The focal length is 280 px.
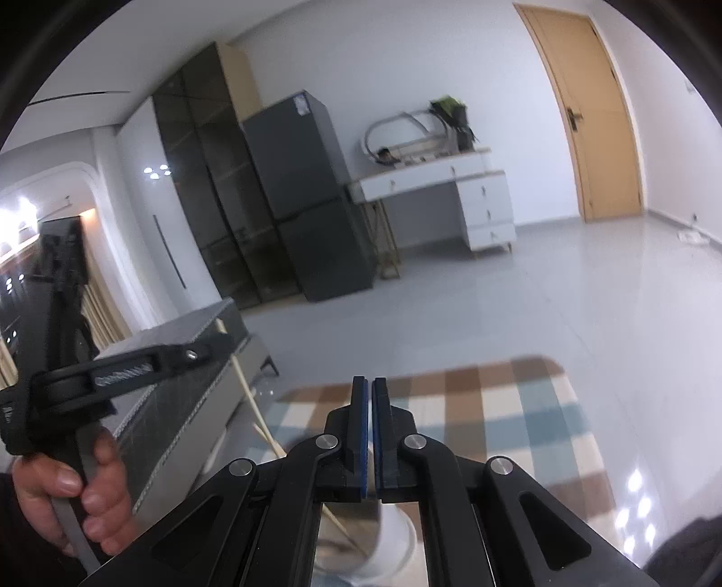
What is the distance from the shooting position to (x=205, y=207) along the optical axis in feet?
5.840

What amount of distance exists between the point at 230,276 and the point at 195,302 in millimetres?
565

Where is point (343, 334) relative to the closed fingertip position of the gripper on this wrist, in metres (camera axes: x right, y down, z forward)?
(-0.135, 0.075, 1.344)

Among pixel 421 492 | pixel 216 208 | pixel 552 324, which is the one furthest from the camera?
pixel 216 208

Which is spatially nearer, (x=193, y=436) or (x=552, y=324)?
(x=193, y=436)

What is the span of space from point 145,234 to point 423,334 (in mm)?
2614

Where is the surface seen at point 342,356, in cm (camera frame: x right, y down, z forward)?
(-12.2, 20.1, 129.5)

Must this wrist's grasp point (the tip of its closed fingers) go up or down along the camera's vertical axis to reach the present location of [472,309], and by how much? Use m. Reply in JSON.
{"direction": "up", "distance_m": 0.055}

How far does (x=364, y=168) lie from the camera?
1945 millimetres

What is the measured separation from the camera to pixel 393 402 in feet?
1.557

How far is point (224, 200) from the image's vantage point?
1.742 metres

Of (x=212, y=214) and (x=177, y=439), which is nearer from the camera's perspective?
(x=177, y=439)

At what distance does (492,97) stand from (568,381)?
2.197 metres

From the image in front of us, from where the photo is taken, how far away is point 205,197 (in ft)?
5.712

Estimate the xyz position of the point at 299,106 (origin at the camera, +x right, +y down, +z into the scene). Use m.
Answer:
(-0.415, -1.251, 1.305)

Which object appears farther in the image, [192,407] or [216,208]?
[216,208]

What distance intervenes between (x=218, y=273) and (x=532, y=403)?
2314 millimetres

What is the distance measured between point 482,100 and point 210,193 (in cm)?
220.2

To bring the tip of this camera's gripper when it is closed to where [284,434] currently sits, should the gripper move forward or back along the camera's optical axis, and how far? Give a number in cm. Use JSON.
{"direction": "forward", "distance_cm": 34.4}

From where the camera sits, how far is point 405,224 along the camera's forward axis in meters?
2.152

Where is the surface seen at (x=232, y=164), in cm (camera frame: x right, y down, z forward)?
(-96.9, -105.9, 160.0)

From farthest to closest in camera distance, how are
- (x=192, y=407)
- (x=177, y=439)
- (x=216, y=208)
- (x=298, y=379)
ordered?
(x=216, y=208) > (x=298, y=379) > (x=192, y=407) > (x=177, y=439)

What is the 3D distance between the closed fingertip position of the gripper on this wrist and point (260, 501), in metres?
0.080

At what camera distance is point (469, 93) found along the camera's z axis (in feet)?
4.969

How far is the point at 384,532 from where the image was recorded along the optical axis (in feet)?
0.558

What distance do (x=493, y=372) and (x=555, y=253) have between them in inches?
62.26

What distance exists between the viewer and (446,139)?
5.631 feet
